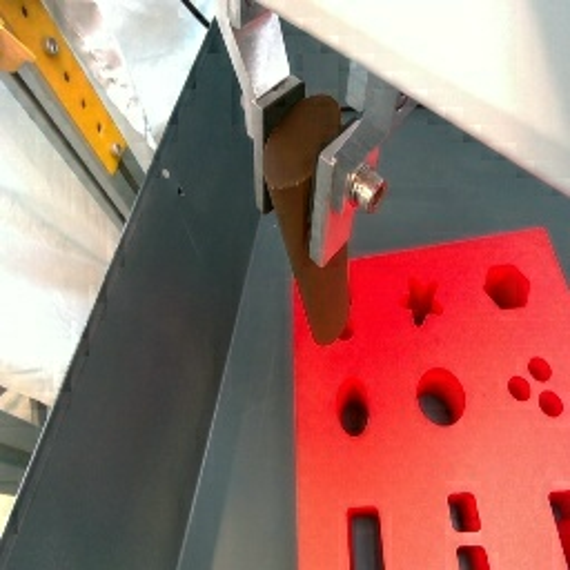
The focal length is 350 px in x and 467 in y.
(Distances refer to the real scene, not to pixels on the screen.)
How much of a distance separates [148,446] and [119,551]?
6.1cm

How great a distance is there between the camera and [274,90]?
0.128 metres

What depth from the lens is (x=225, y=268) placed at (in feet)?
1.301

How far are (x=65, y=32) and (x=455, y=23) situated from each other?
0.335 meters

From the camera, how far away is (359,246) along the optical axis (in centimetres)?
40.3

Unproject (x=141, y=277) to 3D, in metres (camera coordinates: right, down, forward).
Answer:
(-0.119, -0.007, 0.303)

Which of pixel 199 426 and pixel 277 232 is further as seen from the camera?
pixel 277 232

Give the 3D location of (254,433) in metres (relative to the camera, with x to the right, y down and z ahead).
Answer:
(-0.023, 0.109, 0.348)

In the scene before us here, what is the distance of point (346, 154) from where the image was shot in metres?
0.108

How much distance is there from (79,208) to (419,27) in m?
0.409

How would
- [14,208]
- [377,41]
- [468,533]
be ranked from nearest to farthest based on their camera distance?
1. [377,41]
2. [468,533]
3. [14,208]

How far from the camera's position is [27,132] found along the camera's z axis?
0.327 metres

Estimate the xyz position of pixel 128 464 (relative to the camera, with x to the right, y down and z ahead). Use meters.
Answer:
(-0.123, 0.108, 0.282)

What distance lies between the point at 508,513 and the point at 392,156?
318mm

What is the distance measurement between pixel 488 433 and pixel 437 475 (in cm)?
4.5

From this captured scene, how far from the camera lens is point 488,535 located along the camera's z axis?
232 mm

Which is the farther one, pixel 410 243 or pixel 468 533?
pixel 410 243

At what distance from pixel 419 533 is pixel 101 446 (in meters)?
0.238

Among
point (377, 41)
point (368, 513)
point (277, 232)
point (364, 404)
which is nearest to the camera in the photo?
point (377, 41)

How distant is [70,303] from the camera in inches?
15.43

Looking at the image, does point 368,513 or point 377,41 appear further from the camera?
point 368,513

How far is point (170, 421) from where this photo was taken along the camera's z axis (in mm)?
320

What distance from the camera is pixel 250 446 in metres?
0.343
